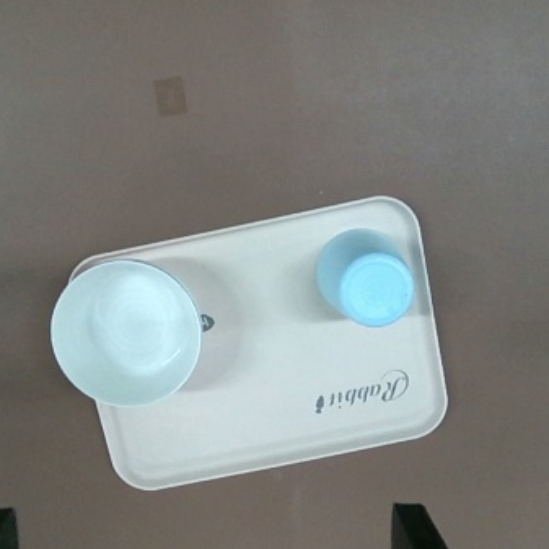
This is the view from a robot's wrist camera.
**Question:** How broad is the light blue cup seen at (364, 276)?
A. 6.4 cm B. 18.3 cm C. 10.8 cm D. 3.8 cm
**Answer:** A. 6.4 cm

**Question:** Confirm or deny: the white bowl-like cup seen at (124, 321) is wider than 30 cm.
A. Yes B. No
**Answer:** B. No

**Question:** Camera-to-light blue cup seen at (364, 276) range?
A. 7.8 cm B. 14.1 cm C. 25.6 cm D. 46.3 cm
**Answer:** D. 46.3 cm

